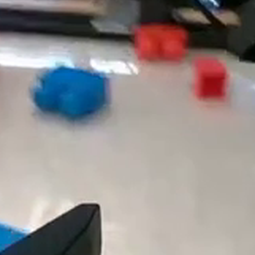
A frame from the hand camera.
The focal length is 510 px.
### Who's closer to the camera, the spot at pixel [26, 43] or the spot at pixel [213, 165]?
spot at pixel [213, 165]

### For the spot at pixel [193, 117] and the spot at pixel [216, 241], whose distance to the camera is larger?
spot at pixel [193, 117]

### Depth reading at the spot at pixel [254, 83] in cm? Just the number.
60.4

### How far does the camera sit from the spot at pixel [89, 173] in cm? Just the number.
44.2

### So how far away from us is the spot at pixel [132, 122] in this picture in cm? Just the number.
52.0

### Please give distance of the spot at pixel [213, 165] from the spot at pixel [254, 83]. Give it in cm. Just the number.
18.6

